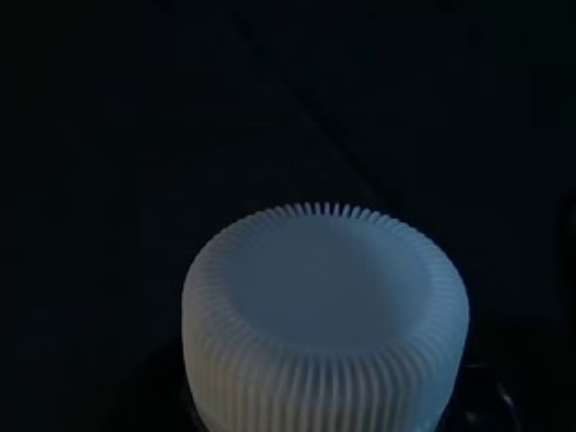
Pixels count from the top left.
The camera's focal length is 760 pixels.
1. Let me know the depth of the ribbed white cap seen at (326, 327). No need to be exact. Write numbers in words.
Seven centimetres
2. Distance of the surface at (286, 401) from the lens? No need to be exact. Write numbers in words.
Seven centimetres
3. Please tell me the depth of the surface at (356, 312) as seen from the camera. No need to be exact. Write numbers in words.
Seven centimetres
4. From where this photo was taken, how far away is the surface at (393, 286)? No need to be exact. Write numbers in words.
Seven centimetres
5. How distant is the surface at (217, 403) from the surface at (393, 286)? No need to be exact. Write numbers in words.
Two centimetres
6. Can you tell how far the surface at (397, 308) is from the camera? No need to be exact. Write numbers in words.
Seven centimetres
